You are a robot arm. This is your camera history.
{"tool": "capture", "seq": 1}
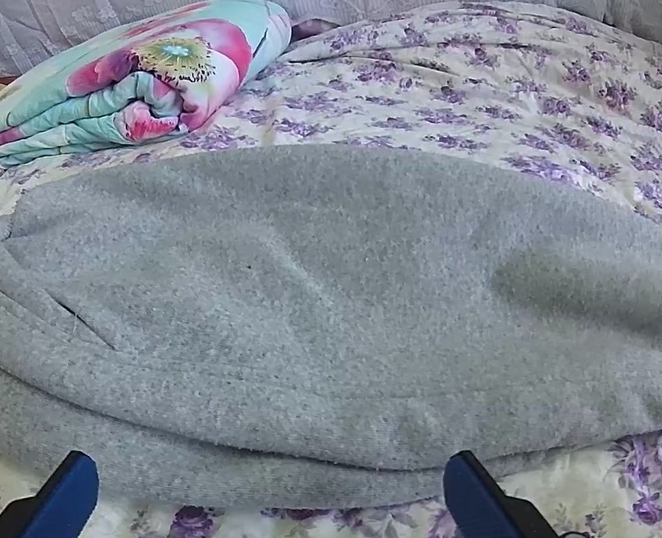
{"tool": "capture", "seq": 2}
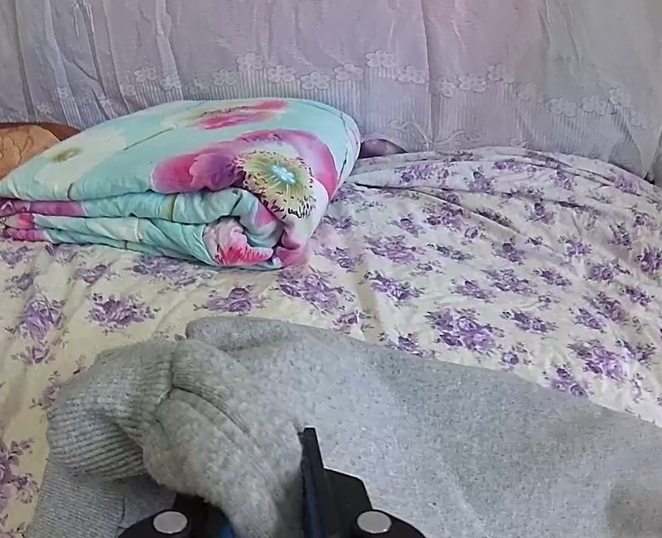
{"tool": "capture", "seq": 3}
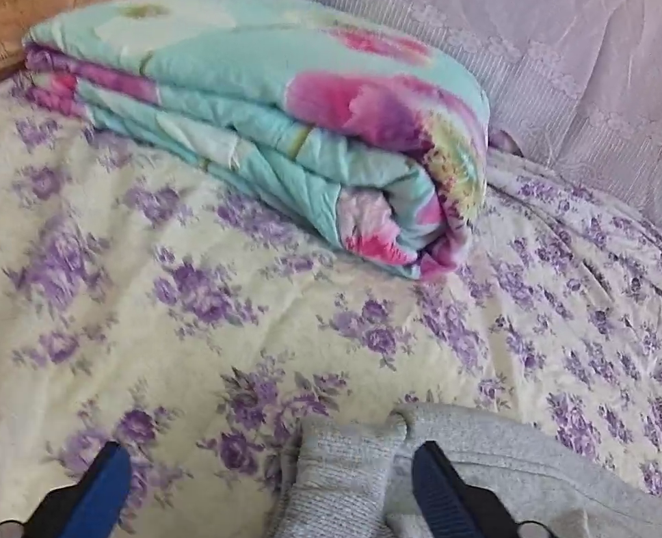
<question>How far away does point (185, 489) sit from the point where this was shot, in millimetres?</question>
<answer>about 143 millimeters</answer>
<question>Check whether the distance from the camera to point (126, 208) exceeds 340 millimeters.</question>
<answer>no</answer>
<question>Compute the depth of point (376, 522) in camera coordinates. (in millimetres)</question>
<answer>about 134 millimeters</answer>
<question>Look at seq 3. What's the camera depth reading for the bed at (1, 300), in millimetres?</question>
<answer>about 159 millimeters</answer>
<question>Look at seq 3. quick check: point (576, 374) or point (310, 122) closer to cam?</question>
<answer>point (310, 122)</answer>
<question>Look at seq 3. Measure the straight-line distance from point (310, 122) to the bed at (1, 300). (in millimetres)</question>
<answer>about 224 millimeters</answer>
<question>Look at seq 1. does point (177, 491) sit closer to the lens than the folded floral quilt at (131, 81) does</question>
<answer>yes</answer>
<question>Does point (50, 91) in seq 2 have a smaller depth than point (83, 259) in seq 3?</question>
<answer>no</answer>
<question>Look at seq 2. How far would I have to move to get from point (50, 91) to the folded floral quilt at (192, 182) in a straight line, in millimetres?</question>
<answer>about 656 millimeters</answer>
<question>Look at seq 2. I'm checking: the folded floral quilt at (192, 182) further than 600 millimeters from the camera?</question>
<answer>no</answer>
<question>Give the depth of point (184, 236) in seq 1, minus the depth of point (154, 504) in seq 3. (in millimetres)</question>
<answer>76 millimeters</answer>
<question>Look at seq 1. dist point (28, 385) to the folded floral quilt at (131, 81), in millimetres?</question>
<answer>about 358 millimeters</answer>
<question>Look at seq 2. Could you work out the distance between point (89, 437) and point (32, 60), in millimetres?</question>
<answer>about 973 millimeters</answer>
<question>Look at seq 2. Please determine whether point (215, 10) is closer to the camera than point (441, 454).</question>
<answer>no</answer>
